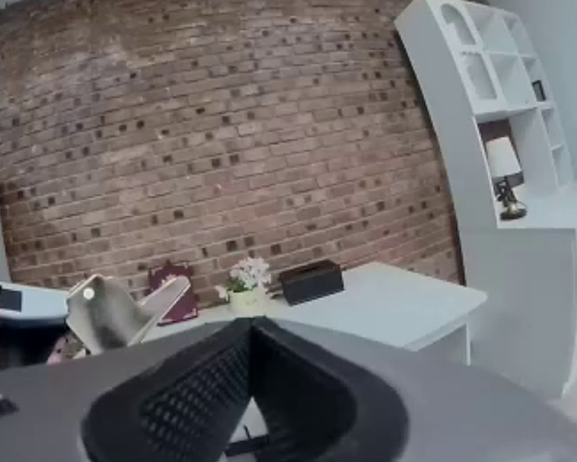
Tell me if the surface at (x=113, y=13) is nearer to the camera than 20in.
no
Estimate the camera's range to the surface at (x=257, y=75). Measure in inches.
43.0in
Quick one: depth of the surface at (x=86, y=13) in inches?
33.1in
